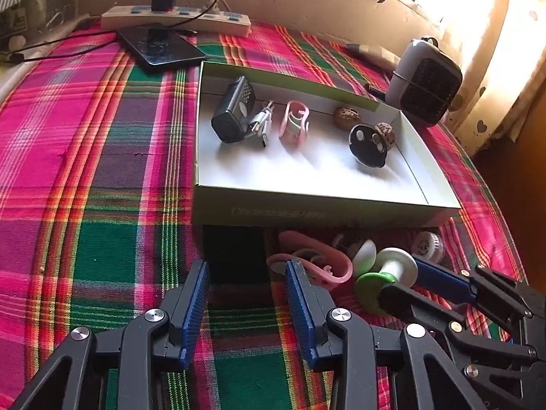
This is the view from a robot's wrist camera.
The estimated width of the pink clip at 295,118 is 2.3cm.
Judging by eye, the pink clip at 295,118 is 21.4cm from the camera.
